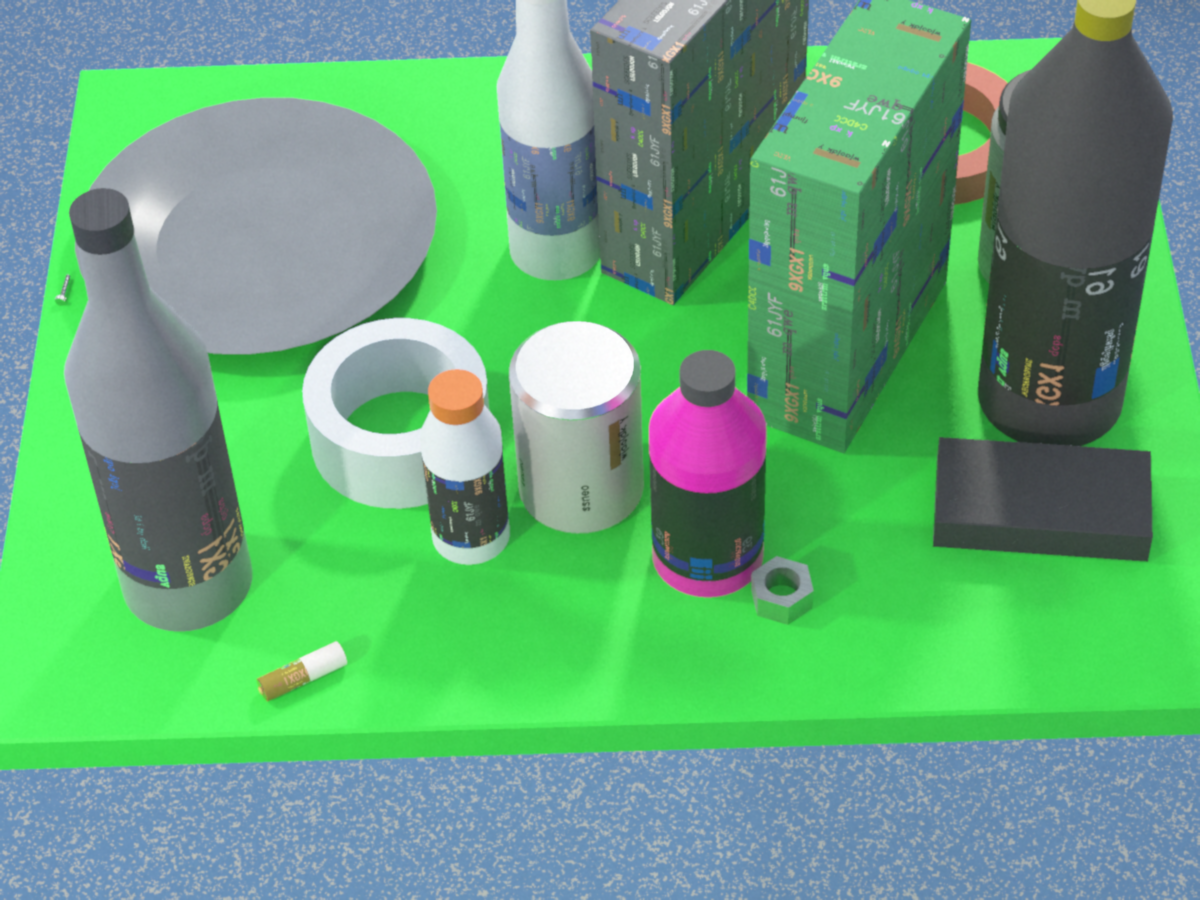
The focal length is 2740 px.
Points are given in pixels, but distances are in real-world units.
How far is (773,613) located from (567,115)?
325 millimetres

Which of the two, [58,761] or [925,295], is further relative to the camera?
[925,295]

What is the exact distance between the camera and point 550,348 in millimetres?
1548

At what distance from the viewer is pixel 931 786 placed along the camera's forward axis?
248.5 centimetres

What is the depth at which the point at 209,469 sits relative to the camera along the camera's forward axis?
148.1cm

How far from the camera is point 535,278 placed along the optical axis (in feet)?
5.698

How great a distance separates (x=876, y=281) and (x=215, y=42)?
69.32 inches

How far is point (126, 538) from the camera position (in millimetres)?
1507

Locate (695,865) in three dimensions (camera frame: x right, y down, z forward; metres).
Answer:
(0.085, 0.370, 2.439)

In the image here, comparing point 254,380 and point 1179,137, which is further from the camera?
point 1179,137

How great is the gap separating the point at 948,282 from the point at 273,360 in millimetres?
426

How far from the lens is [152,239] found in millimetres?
1763

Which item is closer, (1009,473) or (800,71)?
(1009,473)

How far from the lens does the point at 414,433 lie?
1.592 meters

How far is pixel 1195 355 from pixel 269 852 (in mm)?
1078

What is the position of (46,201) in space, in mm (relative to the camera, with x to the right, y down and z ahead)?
(-609, -274, 3013)

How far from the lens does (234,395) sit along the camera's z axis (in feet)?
5.513
